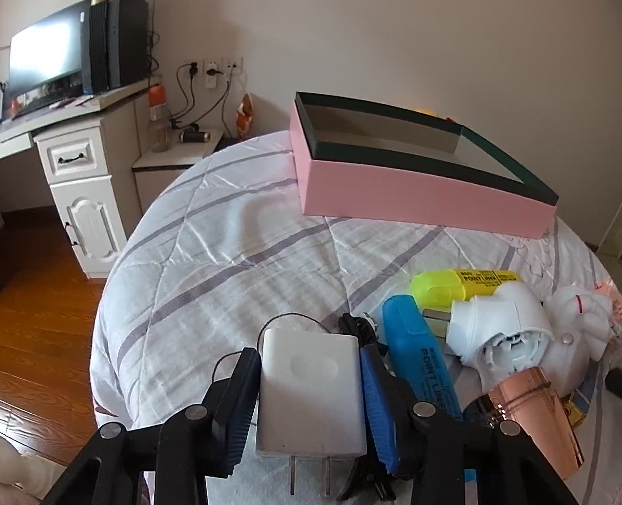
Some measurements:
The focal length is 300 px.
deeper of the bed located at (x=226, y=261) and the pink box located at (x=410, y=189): the pink box
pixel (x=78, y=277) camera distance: 98.5cm
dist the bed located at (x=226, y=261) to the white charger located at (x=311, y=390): 9.8cm
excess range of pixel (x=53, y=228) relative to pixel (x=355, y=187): 97.9cm
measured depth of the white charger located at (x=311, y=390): 9.5cm
